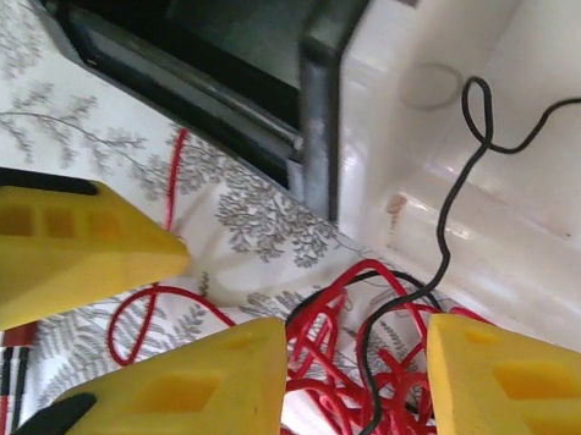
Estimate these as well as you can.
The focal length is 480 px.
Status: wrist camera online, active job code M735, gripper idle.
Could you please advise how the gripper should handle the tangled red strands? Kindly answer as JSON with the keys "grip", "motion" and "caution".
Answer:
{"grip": "pinch one loose section gently", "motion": "lift slowly and ease it free", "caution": "avoid pulling hard, as the strands are tangled and could snag or tighten"}
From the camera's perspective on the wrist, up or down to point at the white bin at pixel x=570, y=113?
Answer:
up
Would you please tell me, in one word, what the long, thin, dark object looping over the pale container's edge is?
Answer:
Cord
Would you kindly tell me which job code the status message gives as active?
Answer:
Job code M735.
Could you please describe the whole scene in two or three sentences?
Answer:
Yellow gripper fingers reach in over a white surface printed with grey plant patterns. A black container and a white container sit side by side at the top and right. A tangle of red cord lies near the bottom, and a black cord runs from it up into the white container.
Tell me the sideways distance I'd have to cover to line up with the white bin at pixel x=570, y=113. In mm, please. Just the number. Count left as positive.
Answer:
-64
